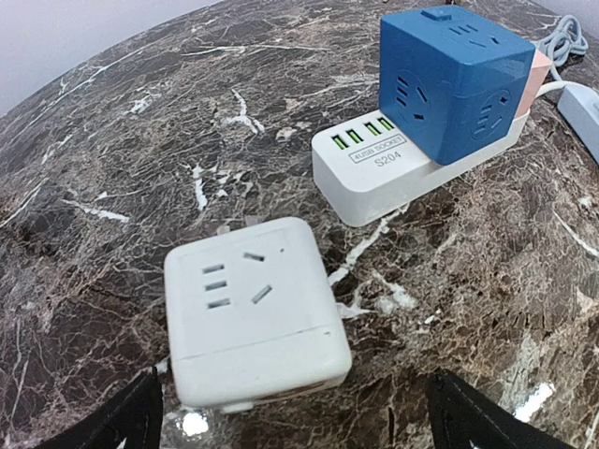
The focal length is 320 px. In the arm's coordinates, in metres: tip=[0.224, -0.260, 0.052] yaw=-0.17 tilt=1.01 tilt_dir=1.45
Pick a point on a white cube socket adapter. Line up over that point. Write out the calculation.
White cube socket adapter: pixel (248, 313)
Going straight down, the gripper lands at: (299, 395)
Error right in the picture ≈ -0.014 m
Error up in the picture ≈ 0.024 m
Picture right, in the arm's axes = (cos(yaw), sin(yaw)) = (cos(-0.17), sin(-0.17)) = (0.986, -0.169)
Picture up, in the arm's axes = (-sin(yaw), cos(yaw)) = (0.169, 0.986)
Move = error right * picture right + error up * picture up = -0.014 * (0.986, -0.169) + 0.024 * (0.169, 0.986) = (-0.010, 0.026) m
Target = tip + move = (0.224, -0.260) + (-0.010, 0.026) = (0.214, -0.234) m
Length of the move = sqrt((-0.010)^2 + 0.026^2) = 0.028 m
Lined up before moving (within 0.02 m)? 0.028 >= 0.02, so no
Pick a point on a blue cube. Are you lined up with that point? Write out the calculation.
Blue cube: pixel (454, 79)
Going straight down, the gripper lands at: (299, 395)
Error right in the picture ≈ 0.068 m
Error up in the picture ≈ 0.103 m
Picture right, in the arm's axes = (cos(yaw), sin(yaw)) = (cos(-0.17), sin(-0.17)) = (0.986, -0.169)
Picture up, in the arm's axes = (-sin(yaw), cos(yaw)) = (0.169, 0.986)
Move = error right * picture right + error up * picture up = 0.068 * (0.986, -0.169) + 0.103 * (0.169, 0.986) = (0.084, 0.090) m
Target = tip + move = (0.224, -0.260) + (0.084, 0.090) = (0.308, -0.170) m
Length of the move = sqrt(0.084^2 + 0.090^2) = 0.123 m
Lined up (within 0.02 m)? 0.123 >= 0.02, so no
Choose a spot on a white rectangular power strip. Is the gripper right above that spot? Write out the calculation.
White rectangular power strip: pixel (370, 173)
Going straight down, the gripper lands at: (299, 395)
Error right in the picture ≈ 0.035 m
Error up in the picture ≈ 0.099 m
Picture right, in the arm's axes = (cos(yaw), sin(yaw)) = (cos(-0.17), sin(-0.17)) = (0.986, -0.169)
Picture up, in the arm's axes = (-sin(yaw), cos(yaw)) = (0.169, 0.986)
Move = error right * picture right + error up * picture up = 0.035 * (0.986, -0.169) + 0.099 * (0.169, 0.986) = (0.051, 0.092) m
Target = tip + move = (0.224, -0.260) + (0.051, 0.092) = (0.275, -0.168) m
Length of the move = sqrt(0.051^2 + 0.092^2) = 0.105 m
Lined up (within 0.02 m)? 0.105 >= 0.02, so no
